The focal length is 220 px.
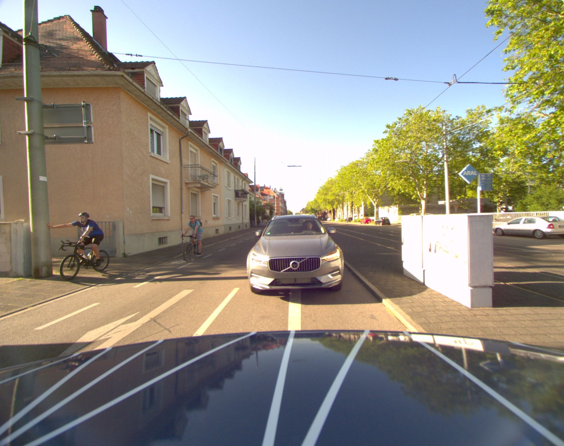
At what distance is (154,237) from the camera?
11621mm

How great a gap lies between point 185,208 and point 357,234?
13038mm

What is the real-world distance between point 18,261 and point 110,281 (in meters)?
2.13

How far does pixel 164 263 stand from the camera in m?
9.35

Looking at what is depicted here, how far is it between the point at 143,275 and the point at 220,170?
15909 millimetres

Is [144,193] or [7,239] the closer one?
[7,239]

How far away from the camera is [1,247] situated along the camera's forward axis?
6.23 metres

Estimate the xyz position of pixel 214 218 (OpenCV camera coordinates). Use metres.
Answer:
(-5.90, -0.43, 19.86)

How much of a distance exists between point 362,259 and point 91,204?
36.9 feet

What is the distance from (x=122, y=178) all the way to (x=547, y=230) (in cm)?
2312

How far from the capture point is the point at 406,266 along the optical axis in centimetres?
492

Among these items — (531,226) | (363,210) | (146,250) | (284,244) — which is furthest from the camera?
(363,210)

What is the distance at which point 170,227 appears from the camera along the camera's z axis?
1309 centimetres

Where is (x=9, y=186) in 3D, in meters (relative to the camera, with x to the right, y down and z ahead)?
(-11.43, -1.54, 9.84)

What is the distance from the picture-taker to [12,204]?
9.85 metres

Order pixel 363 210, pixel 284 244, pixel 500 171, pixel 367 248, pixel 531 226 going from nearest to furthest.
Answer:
pixel 284 244 → pixel 367 248 → pixel 531 226 → pixel 500 171 → pixel 363 210

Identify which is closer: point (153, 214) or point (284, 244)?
point (284, 244)

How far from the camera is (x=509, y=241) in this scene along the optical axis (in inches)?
484

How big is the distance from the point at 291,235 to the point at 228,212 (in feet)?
60.3

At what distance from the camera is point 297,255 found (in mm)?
4178

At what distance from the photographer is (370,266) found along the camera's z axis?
680 cm

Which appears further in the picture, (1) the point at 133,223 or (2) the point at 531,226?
(2) the point at 531,226

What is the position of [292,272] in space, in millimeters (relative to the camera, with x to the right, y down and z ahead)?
(196, 828, 3720)
